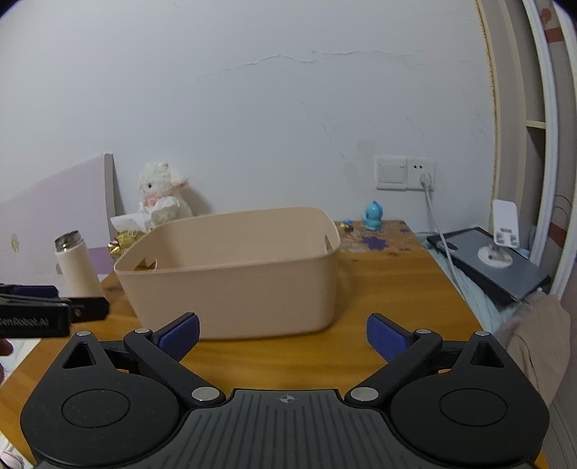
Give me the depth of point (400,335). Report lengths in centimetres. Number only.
9.7

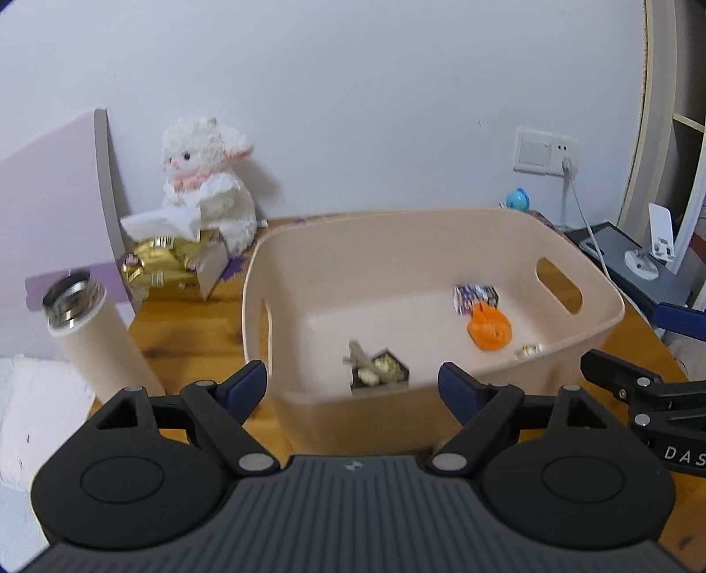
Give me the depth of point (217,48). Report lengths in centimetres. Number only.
38.5

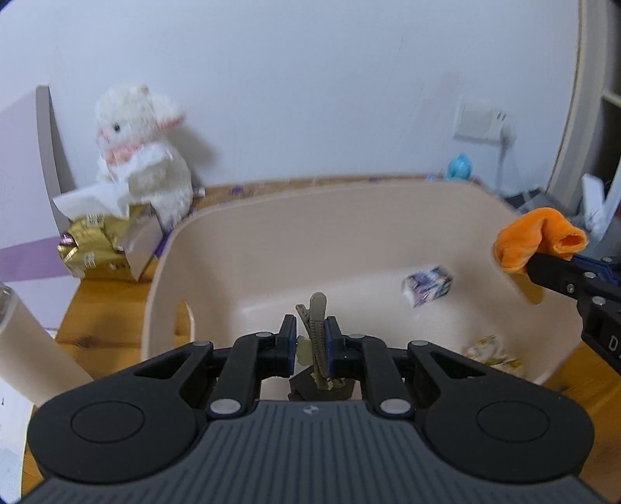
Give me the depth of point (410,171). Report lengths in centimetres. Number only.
52.5

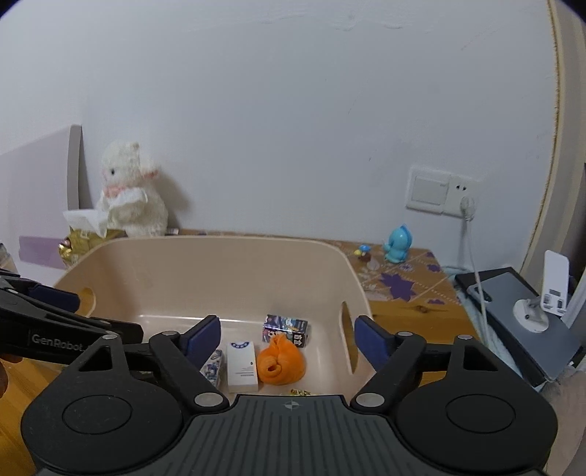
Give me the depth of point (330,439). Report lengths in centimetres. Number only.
4.5

